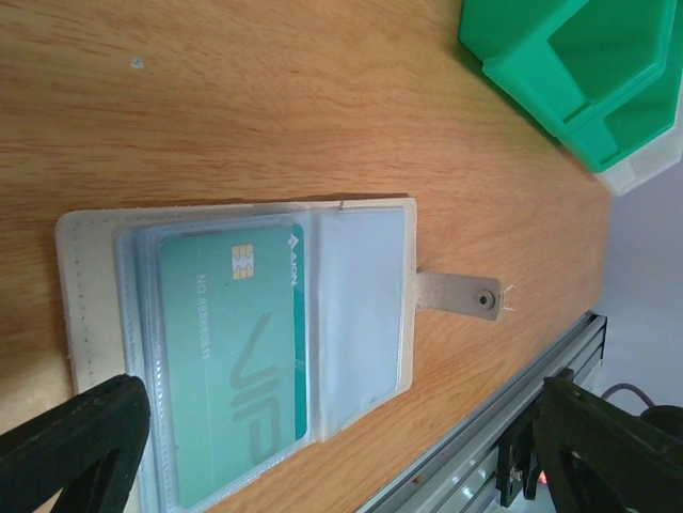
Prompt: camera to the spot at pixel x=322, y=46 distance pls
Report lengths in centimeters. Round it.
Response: around 16 cm

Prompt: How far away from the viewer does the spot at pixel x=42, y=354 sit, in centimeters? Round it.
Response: around 10 cm

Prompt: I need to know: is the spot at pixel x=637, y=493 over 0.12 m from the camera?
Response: no

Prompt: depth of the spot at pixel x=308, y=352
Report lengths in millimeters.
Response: around 164 mm

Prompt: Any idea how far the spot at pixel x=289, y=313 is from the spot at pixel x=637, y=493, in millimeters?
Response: around 112 mm

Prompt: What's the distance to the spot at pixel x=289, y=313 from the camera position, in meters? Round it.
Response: around 0.15 m

